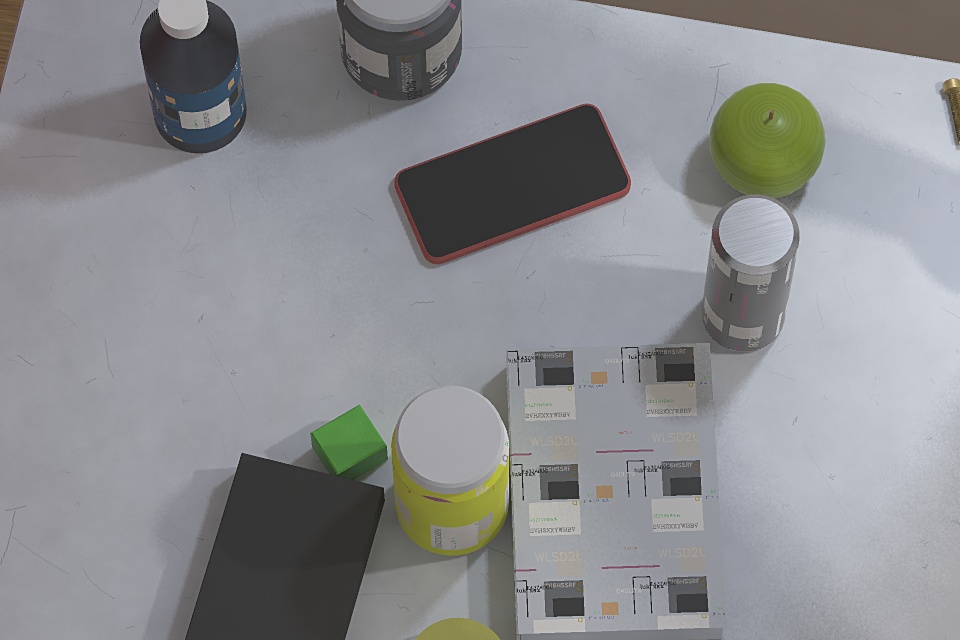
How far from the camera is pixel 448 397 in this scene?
2.26 m

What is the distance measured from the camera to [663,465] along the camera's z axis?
2.34 meters

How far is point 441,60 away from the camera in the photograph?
7.975 feet

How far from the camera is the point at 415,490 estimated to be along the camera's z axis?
225.5 cm

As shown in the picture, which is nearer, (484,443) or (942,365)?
(484,443)

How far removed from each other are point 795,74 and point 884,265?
145mm

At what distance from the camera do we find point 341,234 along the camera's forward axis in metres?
2.43

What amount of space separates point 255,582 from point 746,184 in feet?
1.32

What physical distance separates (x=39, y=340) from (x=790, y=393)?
0.48 m

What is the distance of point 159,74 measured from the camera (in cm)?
236.0

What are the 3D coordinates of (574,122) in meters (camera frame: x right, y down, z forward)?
(0.061, -0.128, 2.453)

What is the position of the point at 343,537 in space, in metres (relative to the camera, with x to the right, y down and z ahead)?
(-0.084, 0.134, 2.327)

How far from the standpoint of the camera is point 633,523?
2.33 metres

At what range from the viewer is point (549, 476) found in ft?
7.67

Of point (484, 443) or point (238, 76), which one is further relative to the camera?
point (238, 76)

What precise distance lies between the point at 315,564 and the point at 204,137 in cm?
29.9
